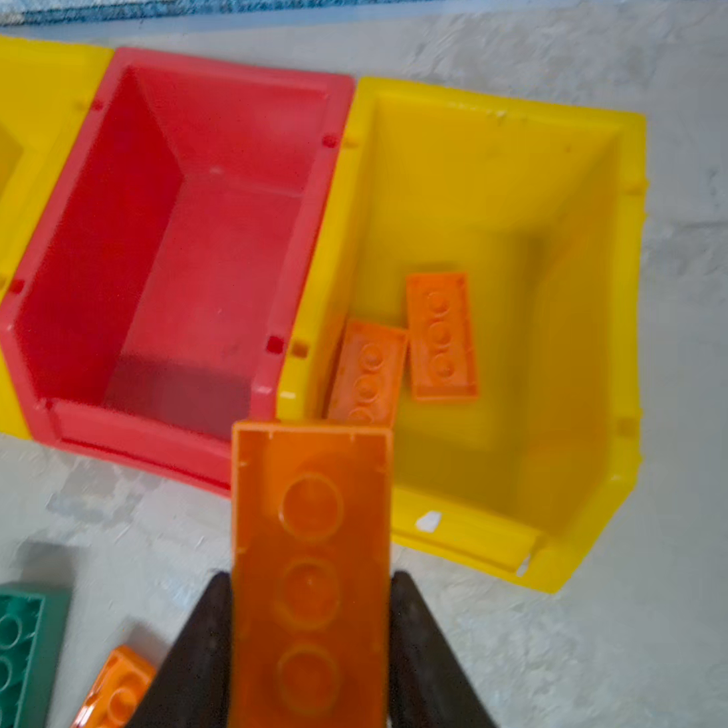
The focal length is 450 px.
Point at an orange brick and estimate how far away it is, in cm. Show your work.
Position in the image: (309, 472)
Opposite edges: (233, 590), (388, 593)
Apparent size = sqrt((388 - 233)^2 + (593 - 590)^2) = 155 px
Actual size ≈ 2.9 cm
Distance = focal length * actual size / apparent size = 450 * 2.9 / 155 = 8.4 cm
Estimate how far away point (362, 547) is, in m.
0.084
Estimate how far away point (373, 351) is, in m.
0.222
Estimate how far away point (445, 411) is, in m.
0.225
